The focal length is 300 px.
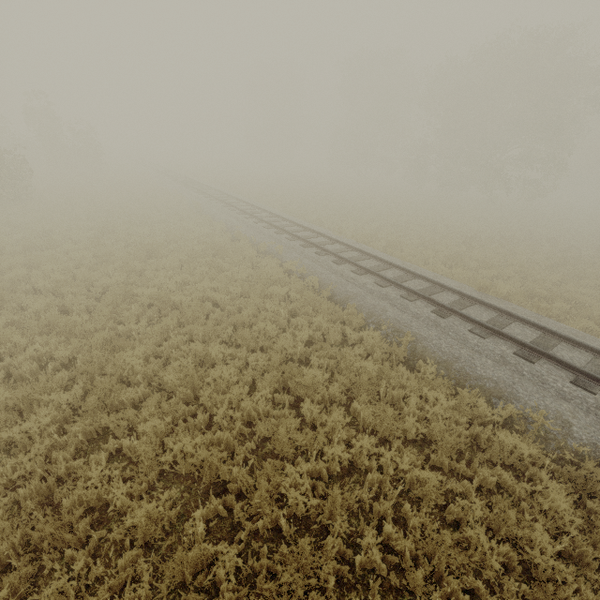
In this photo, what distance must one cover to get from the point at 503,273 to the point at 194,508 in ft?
50.4

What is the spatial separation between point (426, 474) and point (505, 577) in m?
1.44

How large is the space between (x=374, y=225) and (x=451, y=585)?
18.9 m

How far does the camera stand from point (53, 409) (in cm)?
553

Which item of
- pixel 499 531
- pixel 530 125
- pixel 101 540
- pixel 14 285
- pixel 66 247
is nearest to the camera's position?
pixel 101 540

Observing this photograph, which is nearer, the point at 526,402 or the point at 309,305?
the point at 526,402

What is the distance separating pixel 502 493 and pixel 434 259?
40.1 feet

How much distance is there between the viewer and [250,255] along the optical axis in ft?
44.5

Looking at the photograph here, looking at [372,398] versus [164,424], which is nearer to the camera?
[164,424]

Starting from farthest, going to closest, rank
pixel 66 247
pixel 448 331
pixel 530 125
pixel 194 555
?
pixel 530 125 → pixel 66 247 → pixel 448 331 → pixel 194 555

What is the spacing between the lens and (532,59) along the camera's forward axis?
2747 cm

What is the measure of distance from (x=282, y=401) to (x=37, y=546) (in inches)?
165

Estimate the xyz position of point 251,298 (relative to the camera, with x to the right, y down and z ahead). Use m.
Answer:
(-1.57, -0.05, 9.77)

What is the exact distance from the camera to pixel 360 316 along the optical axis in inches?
360

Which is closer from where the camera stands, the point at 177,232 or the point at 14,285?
the point at 14,285

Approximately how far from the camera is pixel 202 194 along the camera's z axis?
2483cm

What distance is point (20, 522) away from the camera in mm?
3941

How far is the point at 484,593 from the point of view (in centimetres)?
391

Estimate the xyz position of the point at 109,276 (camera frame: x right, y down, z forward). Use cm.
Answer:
(-725, -91, 1141)

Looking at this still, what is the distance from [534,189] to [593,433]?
110 ft
